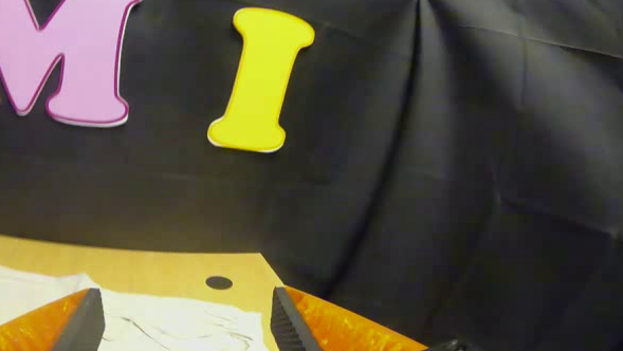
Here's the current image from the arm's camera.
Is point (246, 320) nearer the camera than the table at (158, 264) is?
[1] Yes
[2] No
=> [1]
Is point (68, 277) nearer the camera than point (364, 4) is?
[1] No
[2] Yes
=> [2]
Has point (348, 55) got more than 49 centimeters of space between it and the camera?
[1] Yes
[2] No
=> [1]
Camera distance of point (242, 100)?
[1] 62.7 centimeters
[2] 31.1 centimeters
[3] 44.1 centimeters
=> [1]
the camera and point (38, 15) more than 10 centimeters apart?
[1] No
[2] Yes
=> [2]
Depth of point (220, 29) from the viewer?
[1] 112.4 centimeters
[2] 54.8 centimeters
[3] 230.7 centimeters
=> [2]
